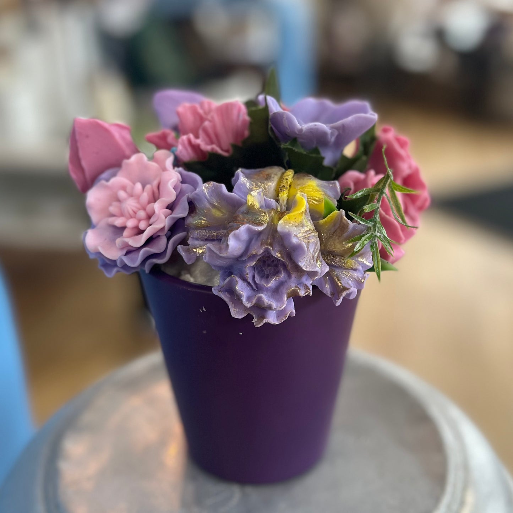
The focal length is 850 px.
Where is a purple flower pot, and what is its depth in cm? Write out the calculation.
Pixel: (251, 379)
Endpoints: (149, 273), (322, 453)
Span in pixels = √((322 - 149)² + (453 - 273)²) = 250 px
Real span ≈ 12.9 cm
Depth = focal length · real span / span in pixels = 850 · 12.9 / 250 = 43.9 cm
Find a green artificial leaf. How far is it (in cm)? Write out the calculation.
Pixel: (243, 153)
Endpoints: (202, 180), (270, 132)
Span in pixels = √((270 - 202)² + (180 - 132)²) = 83 px
Real span ≈ 4.1 cm
Depth = focal length · real span / span in pixels = 850 · 4.1 / 83 = 42.0 cm
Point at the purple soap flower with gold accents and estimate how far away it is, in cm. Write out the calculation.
Pixel: (274, 242)
Endpoints: (187, 217), (367, 268)
Span in pixels = √((367 - 187)² + (268 - 217)²) = 187 px
Real span ≈ 8.5 cm
Depth = focal length · real span / span in pixels = 850 · 8.5 / 187 = 38.6 cm
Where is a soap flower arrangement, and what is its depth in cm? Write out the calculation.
Pixel: (251, 197)
Endpoints: (77, 184), (428, 205)
Span in pixels = √((428 - 77)² + (205 - 184)²) = 352 px
Real span ≈ 17.0 cm
Depth = focal length · real span / span in pixels = 850 · 17.0 / 352 = 41.1 cm
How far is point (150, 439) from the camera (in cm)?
51.7
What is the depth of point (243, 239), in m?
0.377
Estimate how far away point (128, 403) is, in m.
0.548
